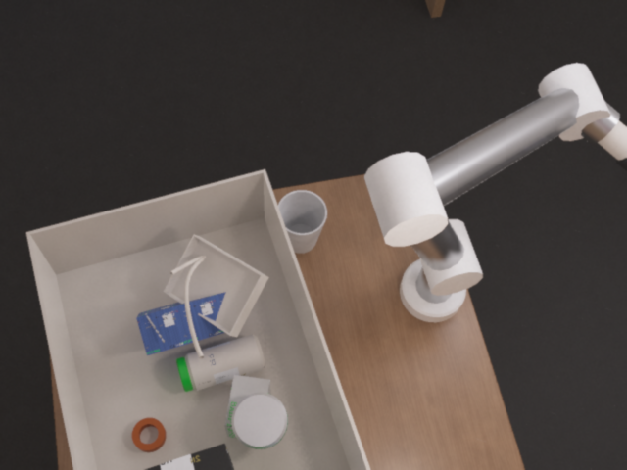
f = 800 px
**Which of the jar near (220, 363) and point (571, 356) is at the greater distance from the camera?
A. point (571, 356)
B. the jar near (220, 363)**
A

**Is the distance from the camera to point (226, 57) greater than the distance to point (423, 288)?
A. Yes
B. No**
A

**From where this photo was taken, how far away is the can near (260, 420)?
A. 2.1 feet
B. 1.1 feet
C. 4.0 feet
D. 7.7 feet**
C

